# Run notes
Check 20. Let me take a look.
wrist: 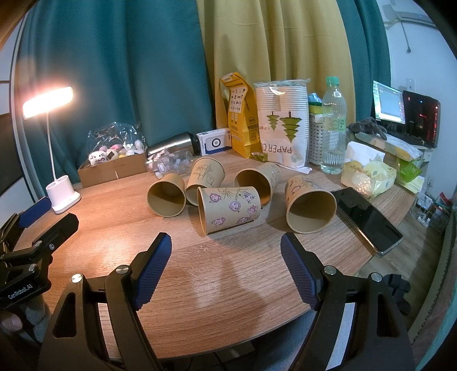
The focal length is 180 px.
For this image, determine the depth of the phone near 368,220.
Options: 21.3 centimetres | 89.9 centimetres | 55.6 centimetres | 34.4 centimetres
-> 21.3 centimetres
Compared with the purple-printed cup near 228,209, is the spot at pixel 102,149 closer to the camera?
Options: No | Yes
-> No
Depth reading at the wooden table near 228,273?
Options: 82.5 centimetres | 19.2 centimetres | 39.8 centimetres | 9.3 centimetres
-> 19.2 centimetres
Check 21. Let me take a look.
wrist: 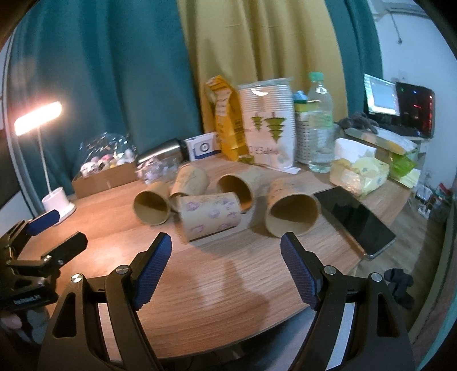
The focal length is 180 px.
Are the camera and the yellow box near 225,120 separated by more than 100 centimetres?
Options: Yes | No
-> No
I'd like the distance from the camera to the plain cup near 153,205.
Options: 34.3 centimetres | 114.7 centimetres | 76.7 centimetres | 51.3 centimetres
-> 34.3 centimetres
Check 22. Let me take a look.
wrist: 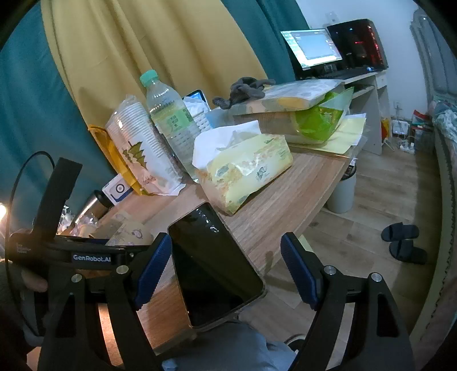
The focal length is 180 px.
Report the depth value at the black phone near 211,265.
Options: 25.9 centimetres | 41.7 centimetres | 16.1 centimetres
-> 16.1 centimetres
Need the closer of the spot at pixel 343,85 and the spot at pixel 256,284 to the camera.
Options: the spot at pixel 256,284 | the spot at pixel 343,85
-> the spot at pixel 256,284
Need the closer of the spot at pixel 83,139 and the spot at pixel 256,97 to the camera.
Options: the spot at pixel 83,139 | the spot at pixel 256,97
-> the spot at pixel 256,97
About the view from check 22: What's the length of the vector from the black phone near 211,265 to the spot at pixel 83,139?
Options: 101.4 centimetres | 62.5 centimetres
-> 62.5 centimetres
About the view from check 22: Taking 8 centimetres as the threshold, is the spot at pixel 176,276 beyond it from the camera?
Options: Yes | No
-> Yes
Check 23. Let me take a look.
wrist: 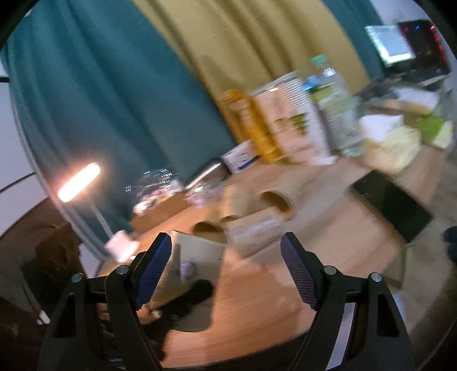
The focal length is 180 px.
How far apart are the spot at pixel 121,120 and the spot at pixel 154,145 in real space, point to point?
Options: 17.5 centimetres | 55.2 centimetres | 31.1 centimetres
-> 17.5 centimetres
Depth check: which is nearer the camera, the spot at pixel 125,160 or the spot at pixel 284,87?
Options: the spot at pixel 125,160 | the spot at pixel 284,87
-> the spot at pixel 284,87
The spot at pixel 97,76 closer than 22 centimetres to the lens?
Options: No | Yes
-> No
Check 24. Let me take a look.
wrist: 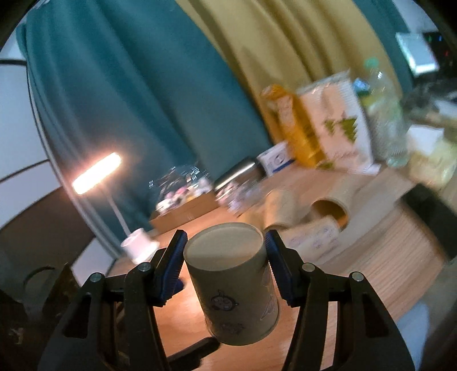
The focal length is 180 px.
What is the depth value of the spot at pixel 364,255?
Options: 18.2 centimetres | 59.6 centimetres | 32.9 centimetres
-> 18.2 centimetres
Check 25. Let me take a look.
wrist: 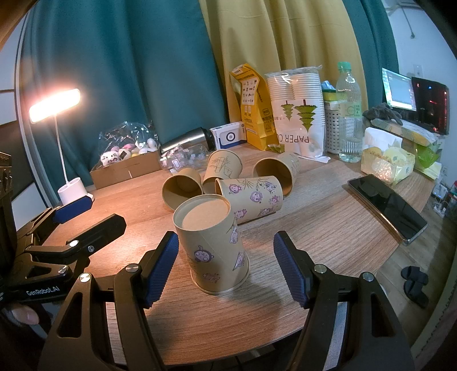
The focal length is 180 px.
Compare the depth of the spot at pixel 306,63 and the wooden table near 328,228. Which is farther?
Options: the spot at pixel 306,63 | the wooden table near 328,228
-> the spot at pixel 306,63
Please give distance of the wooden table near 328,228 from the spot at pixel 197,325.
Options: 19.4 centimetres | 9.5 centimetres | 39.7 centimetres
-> 19.4 centimetres
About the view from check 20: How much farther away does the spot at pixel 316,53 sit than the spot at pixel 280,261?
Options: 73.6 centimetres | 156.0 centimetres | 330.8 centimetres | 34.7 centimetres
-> 34.7 centimetres
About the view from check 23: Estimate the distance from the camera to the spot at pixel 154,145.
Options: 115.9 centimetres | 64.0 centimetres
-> 64.0 centimetres
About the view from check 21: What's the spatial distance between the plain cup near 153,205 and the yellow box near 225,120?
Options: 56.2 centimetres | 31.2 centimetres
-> 31.2 centimetres
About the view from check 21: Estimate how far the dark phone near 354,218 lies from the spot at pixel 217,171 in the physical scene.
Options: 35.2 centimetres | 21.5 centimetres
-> 35.2 centimetres
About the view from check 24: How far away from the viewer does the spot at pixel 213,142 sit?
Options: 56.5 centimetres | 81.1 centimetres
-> 56.5 centimetres
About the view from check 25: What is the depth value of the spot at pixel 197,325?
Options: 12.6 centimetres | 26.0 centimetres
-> 12.6 centimetres
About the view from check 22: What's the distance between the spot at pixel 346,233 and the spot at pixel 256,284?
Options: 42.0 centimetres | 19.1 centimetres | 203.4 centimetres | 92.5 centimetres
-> 92.5 centimetres
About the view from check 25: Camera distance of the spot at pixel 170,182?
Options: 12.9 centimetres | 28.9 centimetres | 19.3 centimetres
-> 28.9 centimetres
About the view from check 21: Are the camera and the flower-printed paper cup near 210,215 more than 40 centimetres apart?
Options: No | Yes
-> No
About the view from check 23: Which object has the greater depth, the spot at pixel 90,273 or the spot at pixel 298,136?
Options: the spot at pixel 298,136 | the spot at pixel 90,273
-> the spot at pixel 90,273
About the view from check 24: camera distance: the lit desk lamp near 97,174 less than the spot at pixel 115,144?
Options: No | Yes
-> Yes
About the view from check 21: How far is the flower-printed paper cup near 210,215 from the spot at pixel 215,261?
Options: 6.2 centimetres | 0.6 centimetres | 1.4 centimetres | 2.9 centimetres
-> 6.2 centimetres
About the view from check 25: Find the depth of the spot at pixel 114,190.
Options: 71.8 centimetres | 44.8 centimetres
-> 44.8 centimetres
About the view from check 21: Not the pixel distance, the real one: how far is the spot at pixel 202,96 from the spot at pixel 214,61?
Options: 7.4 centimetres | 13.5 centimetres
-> 13.5 centimetres
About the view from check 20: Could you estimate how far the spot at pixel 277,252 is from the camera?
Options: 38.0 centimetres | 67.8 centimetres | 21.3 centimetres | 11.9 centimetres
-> 21.3 centimetres
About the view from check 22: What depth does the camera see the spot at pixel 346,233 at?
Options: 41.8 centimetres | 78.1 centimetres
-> 78.1 centimetres
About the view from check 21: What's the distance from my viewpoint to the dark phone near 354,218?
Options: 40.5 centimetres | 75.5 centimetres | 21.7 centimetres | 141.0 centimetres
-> 21.7 centimetres
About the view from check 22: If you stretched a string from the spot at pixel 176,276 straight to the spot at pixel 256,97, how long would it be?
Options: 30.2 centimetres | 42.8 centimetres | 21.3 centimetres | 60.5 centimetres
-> 30.2 centimetres
